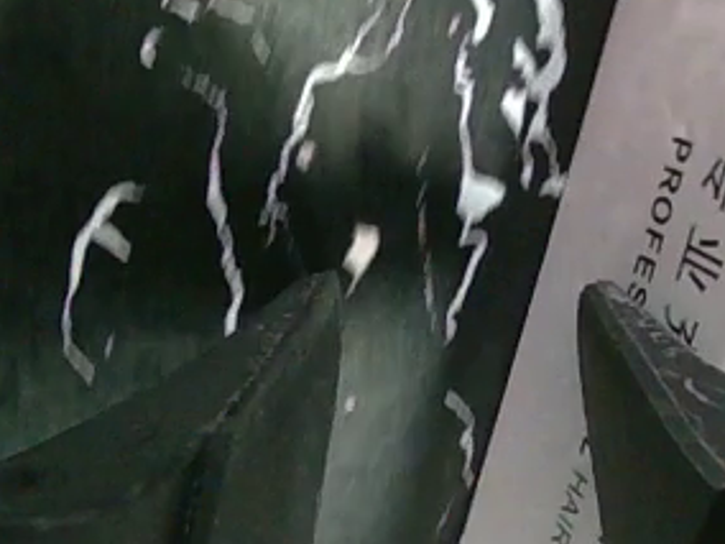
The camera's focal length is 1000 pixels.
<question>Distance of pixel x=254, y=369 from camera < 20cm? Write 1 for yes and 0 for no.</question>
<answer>1</answer>
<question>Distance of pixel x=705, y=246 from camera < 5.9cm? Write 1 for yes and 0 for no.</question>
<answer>0</answer>
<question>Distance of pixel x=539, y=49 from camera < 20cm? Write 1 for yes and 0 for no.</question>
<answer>1</answer>
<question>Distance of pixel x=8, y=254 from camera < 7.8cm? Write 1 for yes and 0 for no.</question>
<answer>0</answer>
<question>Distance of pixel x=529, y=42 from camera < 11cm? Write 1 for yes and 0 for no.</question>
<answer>0</answer>
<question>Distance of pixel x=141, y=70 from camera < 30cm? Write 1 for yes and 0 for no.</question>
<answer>1</answer>
